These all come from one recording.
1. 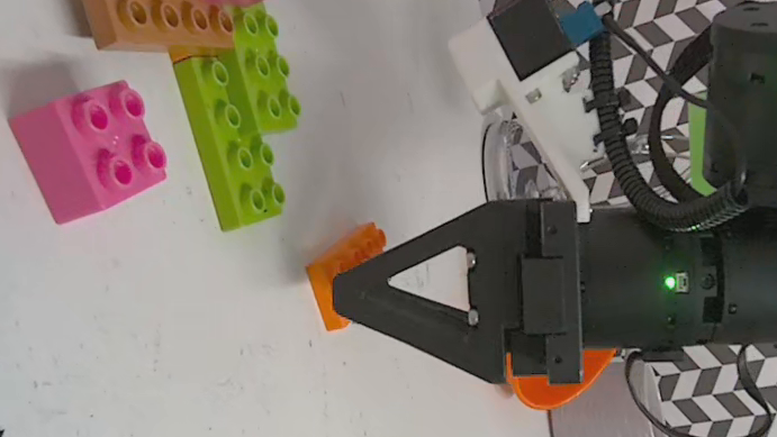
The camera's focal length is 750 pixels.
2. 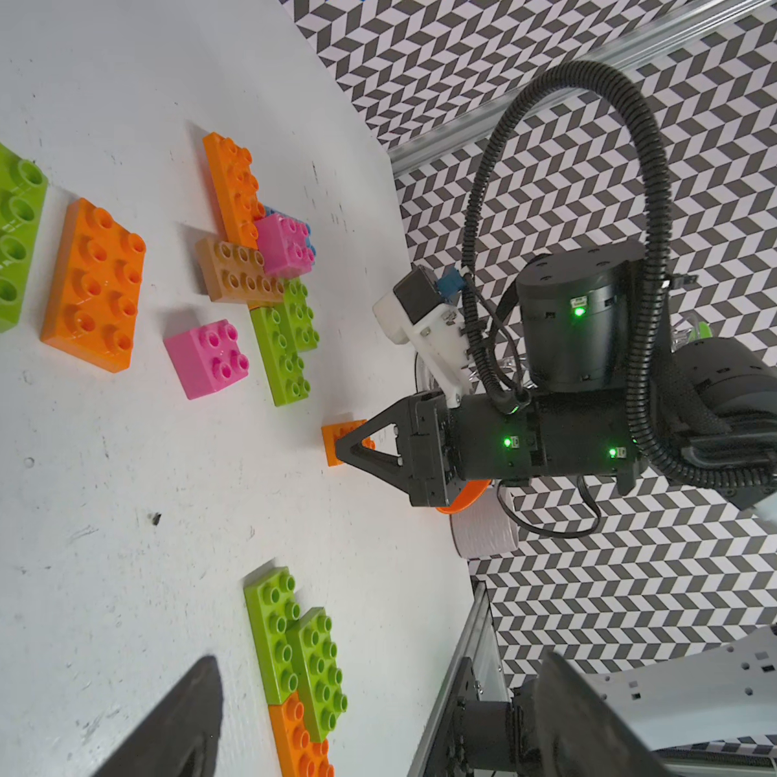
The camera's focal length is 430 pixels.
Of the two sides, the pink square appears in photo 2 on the left.
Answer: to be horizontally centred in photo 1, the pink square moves right.
